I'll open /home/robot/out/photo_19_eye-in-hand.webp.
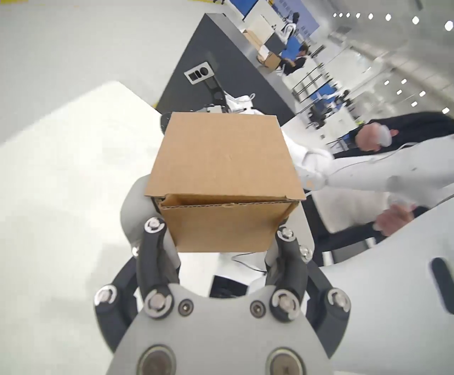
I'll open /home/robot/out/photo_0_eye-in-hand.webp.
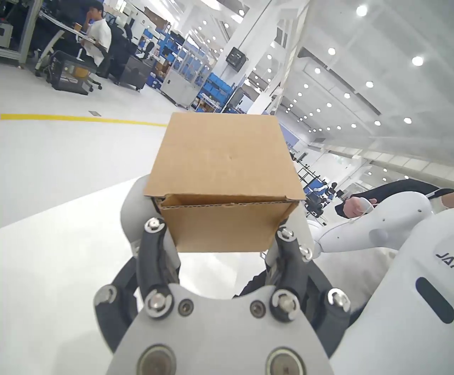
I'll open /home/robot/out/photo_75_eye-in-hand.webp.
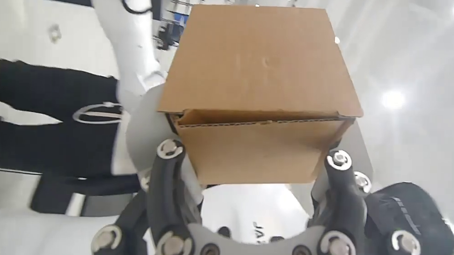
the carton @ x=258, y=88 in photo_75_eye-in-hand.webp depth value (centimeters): 9.5
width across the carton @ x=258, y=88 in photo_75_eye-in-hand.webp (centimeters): 8.5
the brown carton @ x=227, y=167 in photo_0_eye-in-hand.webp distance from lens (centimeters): 10.0
